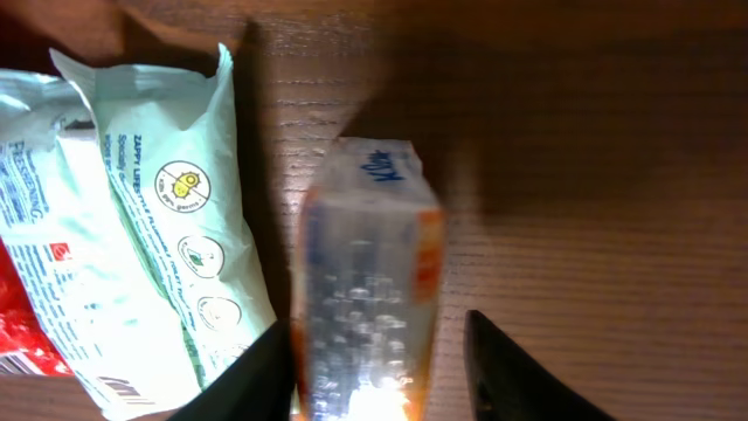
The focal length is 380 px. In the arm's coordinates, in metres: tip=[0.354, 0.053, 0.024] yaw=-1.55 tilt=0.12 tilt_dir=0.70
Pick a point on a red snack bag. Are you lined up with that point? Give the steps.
Red snack bag: at (29, 356)
Spot straight below the gripper: (369, 348)
Error right in the image ≈ -0.116 m
Error up in the image ≈ -0.025 m
Image right, in the arm's axes = (cos(yaw), sin(yaw)) = (cos(-1.55), sin(-1.55)) = (0.021, -1.000)
Image up, in the arm's axes = (-sin(yaw), cos(yaw)) = (1.000, 0.021)
Move = error right · image right + error up · image up = -0.116 · (0.021, -1.000) + (-0.025) · (1.000, 0.021) = (-0.027, 0.115) m
Target = tip + move = (0.354, 0.053) + (-0.027, 0.115) = (0.327, 0.168) m
Length of the move = √((-0.027)² + 0.115²) = 0.118 m
Lined up (within 0.02 m)? 0.118 ≥ 0.02, so no
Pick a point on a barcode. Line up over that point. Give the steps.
Barcode: at (131, 397)
Spot straight below the gripper: (369, 348)
Error right in the image ≈ -0.083 m
Error up in the image ≈ -0.039 m
Image right, in the arm's axes = (cos(yaw), sin(yaw)) = (cos(-1.55), sin(-1.55)) = (0.021, -1.000)
Image up, in the arm's axes = (-sin(yaw), cos(yaw)) = (1.000, 0.021)
Move = error right · image right + error up · image up = -0.083 · (0.021, -1.000) + (-0.039) · (1.000, 0.021) = (-0.041, 0.082) m
Target = tip + move = (0.354, 0.053) + (-0.041, 0.082) = (0.313, 0.135) m
Length of the move = √((-0.041)² + 0.082²) = 0.092 m
Lined up before moving (within 0.02 m)? 0.092 ≥ 0.02, so no
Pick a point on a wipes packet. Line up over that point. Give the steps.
Wipes packet: at (161, 109)
Spot straight below the gripper: (369, 348)
Error right in the image ≈ -0.053 m
Error up in the image ≈ 0.056 m
Image right, in the arm's axes = (cos(yaw), sin(yaw)) = (cos(-1.55), sin(-1.55)) = (0.021, -1.000)
Image up, in the arm's axes = (-sin(yaw), cos(yaw)) = (1.000, 0.021)
Move = error right · image right + error up · image up = -0.053 · (0.021, -1.000) + 0.056 · (1.000, 0.021) = (0.055, 0.054) m
Target = tip + move = (0.354, 0.053) + (0.055, 0.054) = (0.409, 0.107) m
Length of the move = √(0.055² + 0.054²) = 0.077 m
Lined up before moving (within 0.02 m)? 0.077 ≥ 0.02, so no
